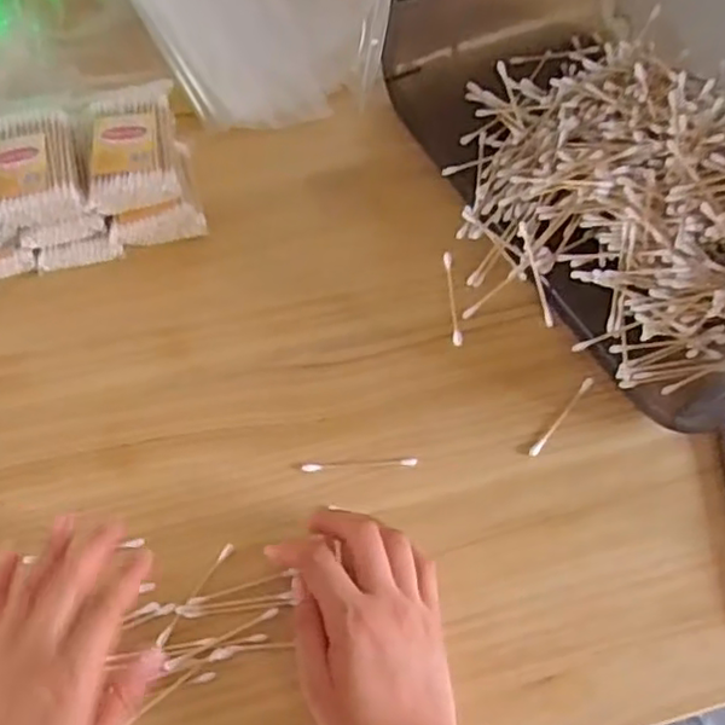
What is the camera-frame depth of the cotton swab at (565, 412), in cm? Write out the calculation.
Edges: (593, 377), (529, 457)
True span across the view ≈ 6.7 cm
Span in the image = √((593 − 529)² + (457 − 377)²) = 102 px
Focal length ≈ 750 px
Distance from the camera = focal length × true span / span in the image = 750 × 6.7 / 102 = 49.3 cm
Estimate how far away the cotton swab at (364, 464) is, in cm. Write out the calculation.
Edges: (297, 468), (418, 462)
True span across the view ≈ 7.7 cm
Span in the image = √((418 − 297)² + (468 − 462)²) = 121 px
Distance from the camera = focal length × true span / span in the image = 750 × 7.7 / 121 = 47.7 cm
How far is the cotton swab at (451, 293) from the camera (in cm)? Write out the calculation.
Edges: (447, 251), (458, 347)
True span across the view ≈ 6.7 cm
Span in the image = √((458 − 447)² + (347 − 251)²) = 97 px
Distance from the camera = focal length × true span / span in the image = 750 × 6.7 / 97 = 51.8 cm
